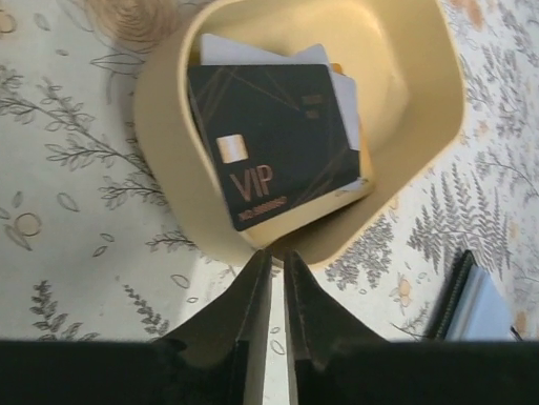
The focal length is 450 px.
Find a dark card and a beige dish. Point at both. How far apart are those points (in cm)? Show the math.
Dark card: pixel (265, 105), depth: about 17.0 cm
Beige dish: pixel (365, 11), depth: about 25.9 cm
Difference in the image plane: about 9.1 cm
Depth difference = 25.9 - 17.0 = 8.9 cm
Total distance = sqrt(difference in the image plane^2 + depth difference^2) = sqrt(9.1^2 + 8.9^2) = 12.7 cm
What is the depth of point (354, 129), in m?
0.208
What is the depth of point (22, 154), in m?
0.143
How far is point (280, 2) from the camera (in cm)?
19.1
